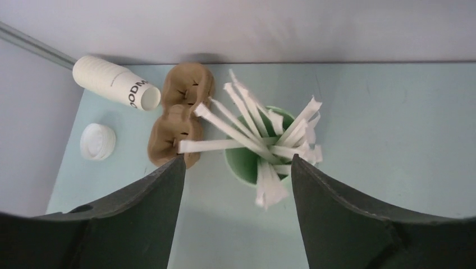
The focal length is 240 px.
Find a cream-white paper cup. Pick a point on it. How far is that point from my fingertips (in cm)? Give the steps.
Where the fingertips would meet: at (237, 162), depth ≈ 14.9 cm
Cream-white paper cup: at (100, 75), depth ≈ 56.9 cm
Ahead = object depth − fingertip depth = 56.9 − 14.9 = 42.0 cm
Right of the fingertips ≈ -33.0 cm
Down from the fingertips ≈ -15.6 cm
Straight-line distance = √(ahead² + right² + down²) = √(42.0² + (-33.0)² + (-15.6)²) = 55.6 cm
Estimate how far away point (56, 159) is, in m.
0.73
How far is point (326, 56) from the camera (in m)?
0.43
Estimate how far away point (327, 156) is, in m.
0.41
